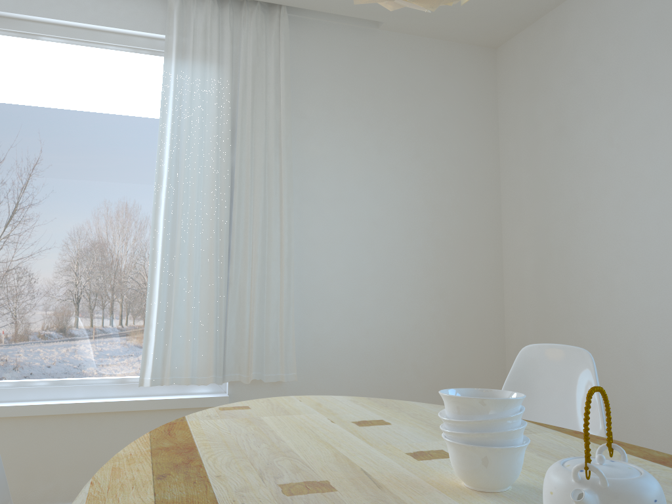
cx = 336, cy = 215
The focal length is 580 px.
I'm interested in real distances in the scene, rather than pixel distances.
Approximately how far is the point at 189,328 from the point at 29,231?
942mm

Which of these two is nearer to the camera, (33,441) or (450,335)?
(33,441)

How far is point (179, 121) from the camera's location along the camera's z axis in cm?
312

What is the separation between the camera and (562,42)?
3251 millimetres

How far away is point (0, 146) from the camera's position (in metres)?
2.93

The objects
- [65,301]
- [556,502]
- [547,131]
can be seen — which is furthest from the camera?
[547,131]

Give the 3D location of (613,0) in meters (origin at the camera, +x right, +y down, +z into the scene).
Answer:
(1.39, -1.07, 2.90)

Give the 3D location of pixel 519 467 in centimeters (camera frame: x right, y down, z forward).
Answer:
(31, 43, 98)

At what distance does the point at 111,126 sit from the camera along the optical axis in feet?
10.2

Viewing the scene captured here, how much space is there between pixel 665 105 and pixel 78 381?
306 centimetres

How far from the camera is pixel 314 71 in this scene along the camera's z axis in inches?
135

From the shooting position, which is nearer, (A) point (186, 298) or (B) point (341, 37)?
(A) point (186, 298)

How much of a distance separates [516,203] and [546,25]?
1.06m

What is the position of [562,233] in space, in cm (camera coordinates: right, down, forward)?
(123, 10, 317)

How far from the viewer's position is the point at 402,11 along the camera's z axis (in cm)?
338

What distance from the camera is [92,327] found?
296 centimetres

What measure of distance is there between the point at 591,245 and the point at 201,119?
213 cm

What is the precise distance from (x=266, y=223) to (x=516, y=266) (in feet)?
5.09

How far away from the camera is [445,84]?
3.71 m

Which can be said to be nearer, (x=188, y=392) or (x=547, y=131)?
(x=188, y=392)

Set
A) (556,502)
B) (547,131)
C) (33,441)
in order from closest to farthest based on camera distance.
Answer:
1. (556,502)
2. (33,441)
3. (547,131)

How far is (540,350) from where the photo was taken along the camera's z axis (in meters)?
2.02

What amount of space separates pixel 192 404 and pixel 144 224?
3.18ft
